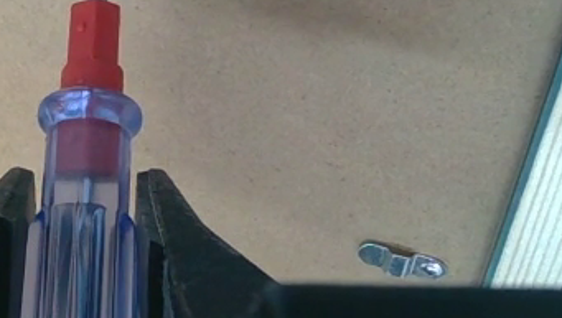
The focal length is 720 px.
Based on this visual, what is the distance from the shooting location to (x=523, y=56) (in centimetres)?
17.8

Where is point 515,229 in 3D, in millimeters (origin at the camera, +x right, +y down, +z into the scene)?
(58, 18, 202)

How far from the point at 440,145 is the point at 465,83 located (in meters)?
0.019

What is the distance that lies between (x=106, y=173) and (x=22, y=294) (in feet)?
0.090

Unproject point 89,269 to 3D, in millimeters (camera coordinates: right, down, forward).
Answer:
(-33, 19, 123)

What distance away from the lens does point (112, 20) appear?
0.493ft

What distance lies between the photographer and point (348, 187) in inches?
8.24

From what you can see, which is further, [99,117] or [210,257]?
[99,117]

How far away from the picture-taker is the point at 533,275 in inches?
8.20

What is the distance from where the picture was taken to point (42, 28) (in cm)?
20.6

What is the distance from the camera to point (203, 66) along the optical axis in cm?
19.9

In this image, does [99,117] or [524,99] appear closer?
[99,117]

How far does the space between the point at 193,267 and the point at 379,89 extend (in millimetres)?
109

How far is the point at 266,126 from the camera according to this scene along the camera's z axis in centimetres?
20.5

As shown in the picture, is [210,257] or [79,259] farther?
[79,259]

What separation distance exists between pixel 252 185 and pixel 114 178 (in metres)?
0.086

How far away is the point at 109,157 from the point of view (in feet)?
0.443

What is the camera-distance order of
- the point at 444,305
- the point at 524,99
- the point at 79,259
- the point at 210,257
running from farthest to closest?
the point at 524,99 → the point at 79,259 → the point at 210,257 → the point at 444,305

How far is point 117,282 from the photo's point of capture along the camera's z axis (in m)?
0.124

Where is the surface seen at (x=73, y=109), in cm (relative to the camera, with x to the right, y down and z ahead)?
(-4.1, -1.0, 13.7)

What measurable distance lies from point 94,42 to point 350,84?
0.073 m

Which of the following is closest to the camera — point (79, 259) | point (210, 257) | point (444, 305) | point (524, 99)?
point (444, 305)

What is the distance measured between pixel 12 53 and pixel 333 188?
106 millimetres
